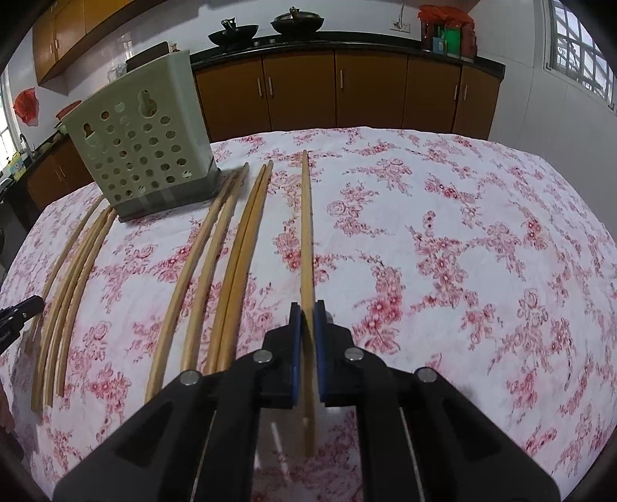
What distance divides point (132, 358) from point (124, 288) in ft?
0.206

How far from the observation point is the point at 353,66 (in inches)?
37.24

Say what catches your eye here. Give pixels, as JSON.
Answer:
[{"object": "barred window", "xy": [574, 50]}, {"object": "dark countertop", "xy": [339, 40]}]

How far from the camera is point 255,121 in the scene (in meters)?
1.169

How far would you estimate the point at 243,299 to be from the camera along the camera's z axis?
0.138 m

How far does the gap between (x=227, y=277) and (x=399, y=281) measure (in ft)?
0.359

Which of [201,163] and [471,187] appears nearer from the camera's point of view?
[201,163]

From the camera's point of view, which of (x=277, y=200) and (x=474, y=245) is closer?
(x=474, y=245)

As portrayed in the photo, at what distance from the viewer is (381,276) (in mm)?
143

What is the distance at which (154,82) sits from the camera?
0.372 ft

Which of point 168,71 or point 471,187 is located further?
point 471,187

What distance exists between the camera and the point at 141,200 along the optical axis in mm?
194

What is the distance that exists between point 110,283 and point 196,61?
163.7 cm

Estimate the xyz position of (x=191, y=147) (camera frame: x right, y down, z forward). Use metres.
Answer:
(-0.098, -0.088, 0.169)

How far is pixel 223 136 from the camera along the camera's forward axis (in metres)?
1.213

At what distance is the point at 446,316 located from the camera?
0.393 ft

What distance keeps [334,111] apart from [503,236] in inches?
49.51

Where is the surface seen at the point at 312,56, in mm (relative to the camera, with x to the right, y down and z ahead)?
(26, -994, 904)
